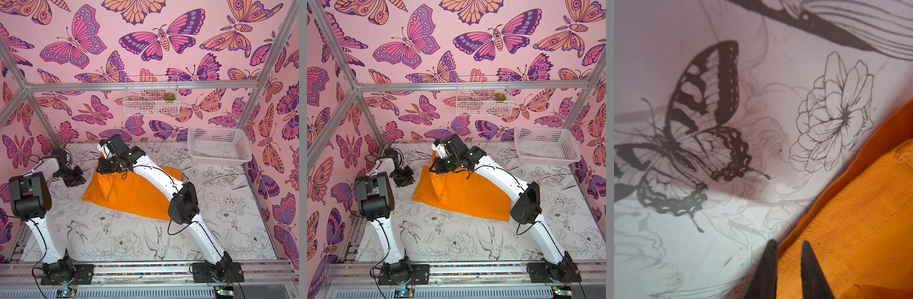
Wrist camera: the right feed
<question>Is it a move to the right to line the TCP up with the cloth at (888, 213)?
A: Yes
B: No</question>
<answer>A</answer>
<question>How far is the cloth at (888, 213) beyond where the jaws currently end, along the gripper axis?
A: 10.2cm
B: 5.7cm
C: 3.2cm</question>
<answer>C</answer>
